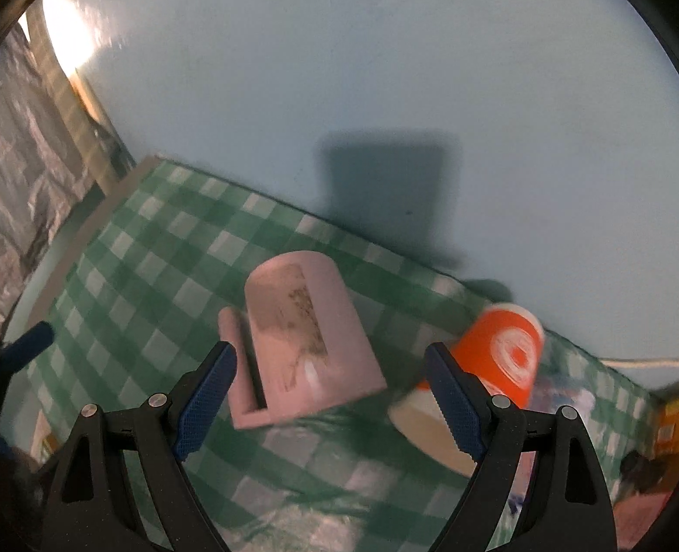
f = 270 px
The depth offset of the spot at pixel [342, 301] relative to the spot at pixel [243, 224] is -9.4 cm.
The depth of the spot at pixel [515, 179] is 12.6 cm.
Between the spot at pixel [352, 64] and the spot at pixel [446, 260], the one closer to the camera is the spot at pixel [352, 64].
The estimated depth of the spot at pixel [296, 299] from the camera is 15.1 cm.
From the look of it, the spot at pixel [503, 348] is 14.5 cm from the camera.
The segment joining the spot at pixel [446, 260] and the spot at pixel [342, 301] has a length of 11.2 cm.
